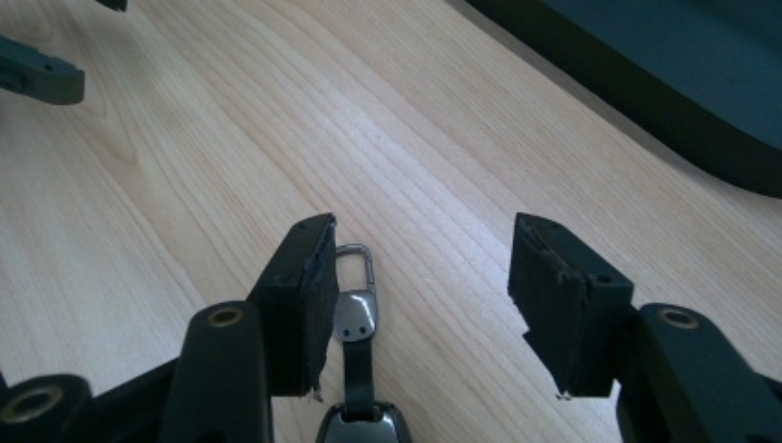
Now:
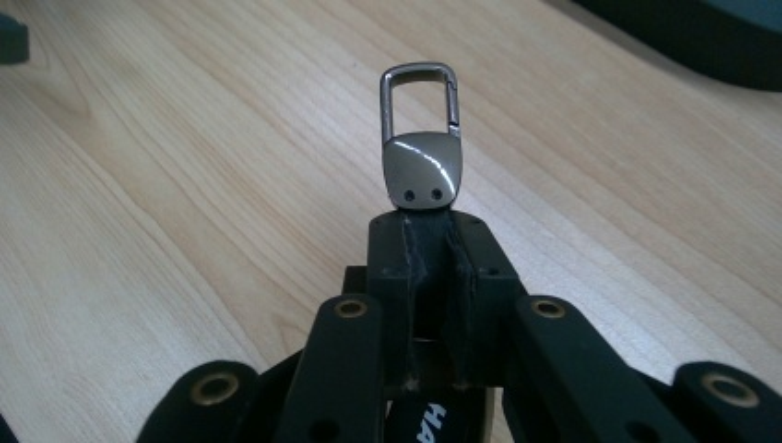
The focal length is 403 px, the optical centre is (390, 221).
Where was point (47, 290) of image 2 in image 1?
[82, 325]
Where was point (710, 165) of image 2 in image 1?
[713, 267]
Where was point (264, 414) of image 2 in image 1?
on the gripper
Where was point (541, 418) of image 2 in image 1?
on the gripper
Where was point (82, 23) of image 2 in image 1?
[137, 75]
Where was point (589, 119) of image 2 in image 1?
[597, 209]
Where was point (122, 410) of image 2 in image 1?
out of view
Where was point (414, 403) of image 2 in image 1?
out of view
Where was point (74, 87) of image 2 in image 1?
[125, 135]
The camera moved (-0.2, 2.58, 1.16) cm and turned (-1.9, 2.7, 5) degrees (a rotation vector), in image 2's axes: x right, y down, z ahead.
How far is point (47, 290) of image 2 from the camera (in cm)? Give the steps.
Match in image 1: (82, 325)
Lens distortion: small
Corrected for the turn = (82, 325) rotated by (1.9, -2.7, -5) degrees = (64, 342)
Parallax in y = 342 - 290 = 52 px
Pixels from centre = 342 - 221 = 121 px
Depth = (focal length * move down - pixels from centre * move ahead) / parallax = (403 * 2.58 - 121 * 1.16) / 52 = (1039.74 - 140.36) / 52 = 899.38 / 52 = 17.3 cm
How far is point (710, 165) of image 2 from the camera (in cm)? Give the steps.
Match in image 1: (713, 267)
Lens distortion: small
Corrected for the turn = (713, 267) rotated by (1.9, -2.7, -5) degrees = (684, 226)
Parallax in y = 226 - 165 = 61 px
Pixels from centre = 226 - 221 = 5 px
Depth = (focal length * move down - pixels from centre * move ahead) / parallax = (403 * 2.58 - 5 * 1.16) / 61 = (1039.74 - 5.8) / 61 = 1033.94 / 61 = 16.9 cm
